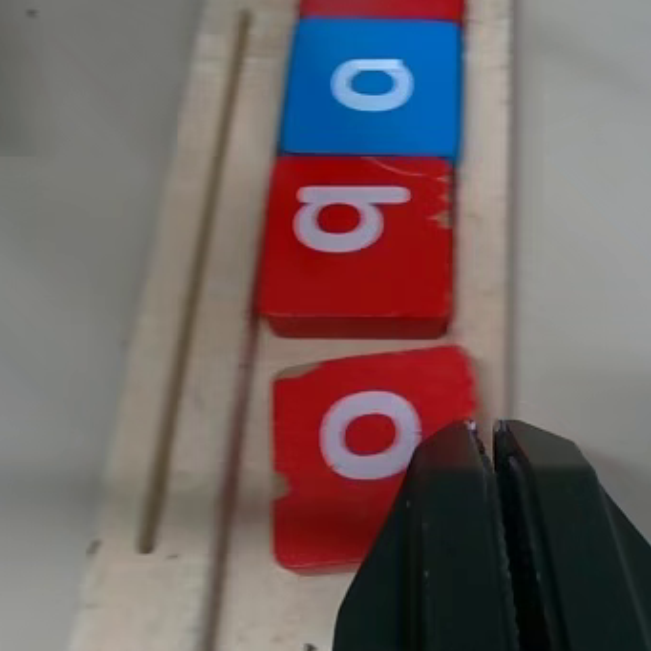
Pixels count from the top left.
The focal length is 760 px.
**Give your best guess for how wide the letter blocks is. Reply in plain English.**
The letter blocks measures 1.2 in across.

**What is the distance between the camera and the letter blocks? Reply in plain English.**
The z-distance from the camera to the letter blocks is 4.8 in.

**Report the point-to-point distance between the letter blocks and the wooden tray. Reply in plain English.**
Going straight from the letter blocks to the wooden tray covers 2.1 in.

